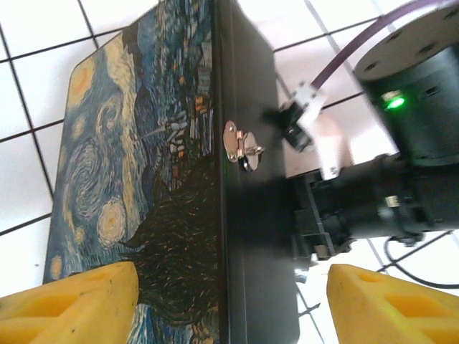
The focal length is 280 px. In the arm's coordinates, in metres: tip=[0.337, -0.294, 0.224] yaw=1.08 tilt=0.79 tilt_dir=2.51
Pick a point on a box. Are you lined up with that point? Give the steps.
Box: pixel (144, 179)
Going straight down, the gripper lands at: (224, 275)
Error right in the picture ~ -0.041 m
Error up in the picture ~ 0.049 m
Picture right, in the arm's axes = (cos(yaw), sin(yaw)) = (cos(1.08), sin(1.08)) = (0.471, 0.882)
Picture up, in the arm's axes = (-sin(yaw), cos(yaw)) = (-0.882, 0.471)
Move = error right * picture right + error up * picture up = -0.041 * (0.471, 0.882) + 0.049 * (-0.882, 0.471) = (-0.063, -0.013) m
Target = tip + move = (0.337, -0.294) + (-0.063, -0.013) = (0.274, -0.307) m
Distance to move = sqrt((-0.063)**2 + (-0.013)**2) = 0.064 m
Lined up (within 0.02 m)? 0.064 >= 0.02, so no
